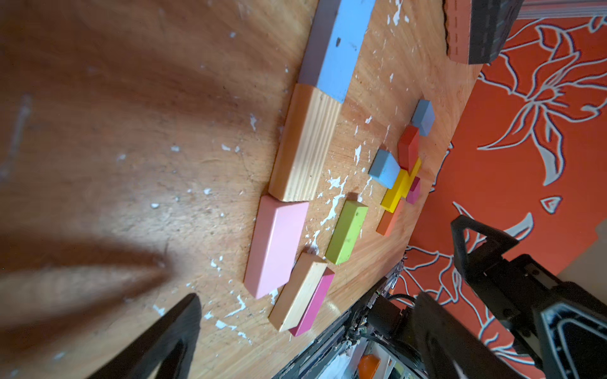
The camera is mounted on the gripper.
Need to know how much deeper the spot at pixel <435, 251> is than the spot at pixel <398, 316>. Answer in a sentence. The spot at pixel <435, 251> is 22.2 centimeters farther back.
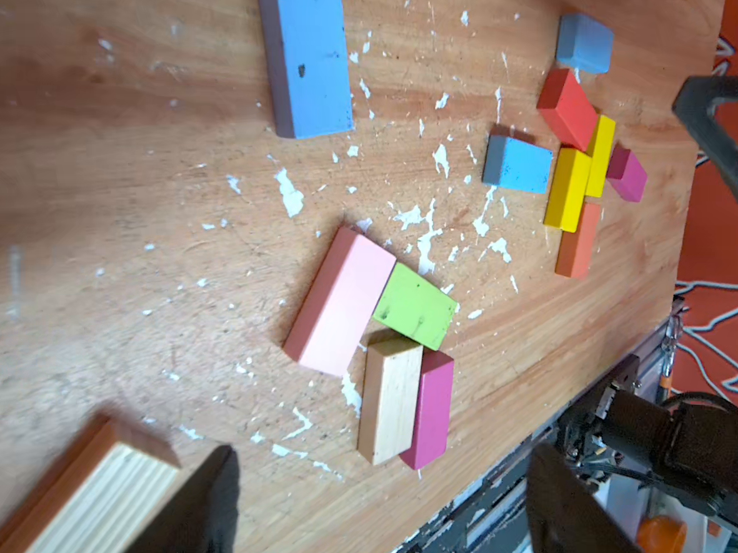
Need to know how much deeper the spot at pixel <427, 449> is than the spot at pixel <66, 436>. Answer in a sentence. The spot at pixel <427, 449> is 11.5 centimeters farther back.
